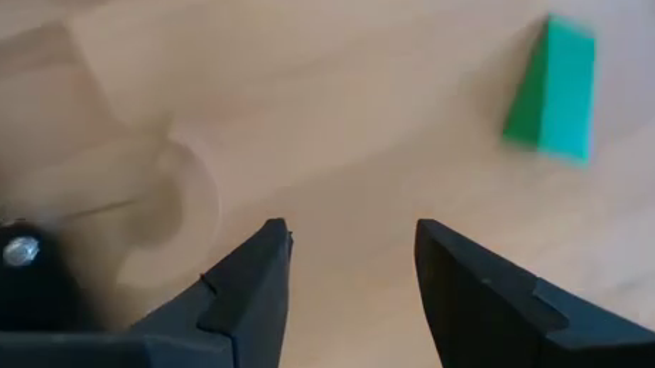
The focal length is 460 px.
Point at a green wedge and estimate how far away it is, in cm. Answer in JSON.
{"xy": [553, 90], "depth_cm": 20.9}
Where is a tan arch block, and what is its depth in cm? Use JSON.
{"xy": [135, 192], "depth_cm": 18.7}
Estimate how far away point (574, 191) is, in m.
0.248
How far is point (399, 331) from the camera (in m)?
0.246
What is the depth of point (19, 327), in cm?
16.5
